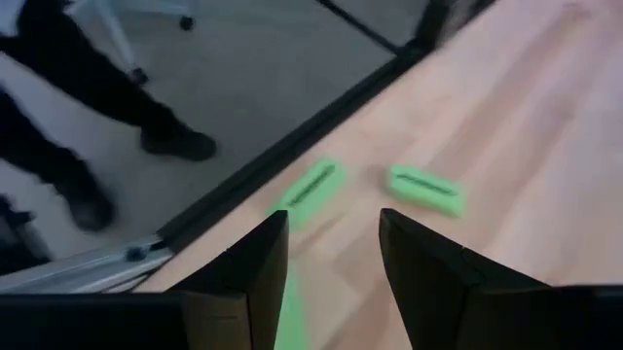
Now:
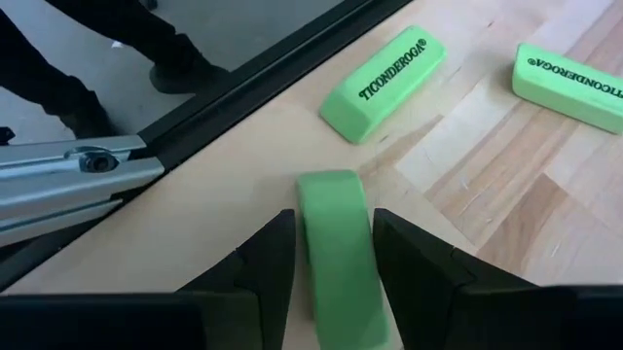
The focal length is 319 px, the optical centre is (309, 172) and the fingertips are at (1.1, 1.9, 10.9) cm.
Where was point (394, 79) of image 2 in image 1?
[313, 193]
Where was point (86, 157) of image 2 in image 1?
[127, 253]
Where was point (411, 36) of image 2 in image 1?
[322, 165]
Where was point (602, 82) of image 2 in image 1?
[444, 187]
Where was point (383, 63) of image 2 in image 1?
[304, 184]
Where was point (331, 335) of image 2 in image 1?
out of view
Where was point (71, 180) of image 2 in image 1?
[119, 269]
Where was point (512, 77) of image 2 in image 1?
[387, 186]
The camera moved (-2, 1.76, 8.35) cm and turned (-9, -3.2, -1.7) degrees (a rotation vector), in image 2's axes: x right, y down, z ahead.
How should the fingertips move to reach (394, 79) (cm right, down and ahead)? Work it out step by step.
In image 1: (313, 193)
Lens distortion: small
Corrected for the turn = (313, 193) rotated by (9, 3.2, 1.7) degrees = (331, 143)
Shift in y = 143 - 79 = 64 px
Pixels from centre = 143 - 172 = -29 px
Depth = (focal length * move down - pixels from centre * move ahead) / shift = (319 * 1.76 - (-29) * 8.35) / 64 = (561.44 - (-242.15)) / 64 = 803.59 / 64 = 12.6 cm
Right of the camera = (x - centre x) * depth / focal length = (394 - 309) * 12.6 / 319 = 3.4 cm
Down from the camera = (y - centre y) * depth / focal length = (79 - 172) * 12.6 / 319 = -3.7 cm
Offset = (right, down, depth) - fingertips = (3.4, -3.7, 12.6) - (1.1, 1.9, 10.9) = (2.3, -5.6, 1.7) cm
Between the fingers? no
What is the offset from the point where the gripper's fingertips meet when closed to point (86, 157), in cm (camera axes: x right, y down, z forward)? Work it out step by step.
In image 1: (127, 253)
Lens distortion: small
Corrected for the turn = (127, 253) rotated by (9, 3.2, 1.7) degrees = (153, 195)
Shift in x = 153 - 86 = 67 px
Pixels from centre = 153 - 309 = -156 px
Depth = (focal length * move right - pixels from centre * move ahead) / shift = (319 * (-2) - (-156) * 8.35) / 67 = (-638 - (-1302.6)) / 67 = 664.6 / 67 = 9.9 cm
Right of the camera = (x - centre x) * depth / focal length = (86 - 309) * 9.9 / 319 = -6.9 cm
Down from the camera = (y - centre y) * depth / focal length = (157 - 172) * 9.9 / 319 = -0.5 cm
Offset = (right, down, depth) - fingertips = (-6.9, -0.5, 9.9) - (1.1, 1.9, 10.9) = (-8.0, -2.4, -1.0) cm
Between the fingers? no
